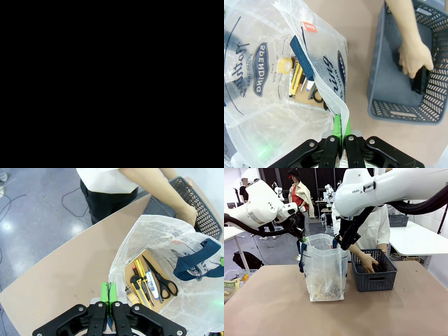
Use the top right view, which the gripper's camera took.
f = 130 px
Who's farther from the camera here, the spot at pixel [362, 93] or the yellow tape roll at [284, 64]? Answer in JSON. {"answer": "spot at pixel [362, 93]"}
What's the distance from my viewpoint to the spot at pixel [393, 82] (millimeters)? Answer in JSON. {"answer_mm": 356}
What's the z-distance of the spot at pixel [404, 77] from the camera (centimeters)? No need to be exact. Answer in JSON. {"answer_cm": 35}
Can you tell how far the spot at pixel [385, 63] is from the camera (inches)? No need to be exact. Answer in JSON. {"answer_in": 14}
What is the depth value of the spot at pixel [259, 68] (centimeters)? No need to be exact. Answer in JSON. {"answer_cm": 26}
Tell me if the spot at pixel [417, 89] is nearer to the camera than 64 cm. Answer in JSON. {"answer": true}
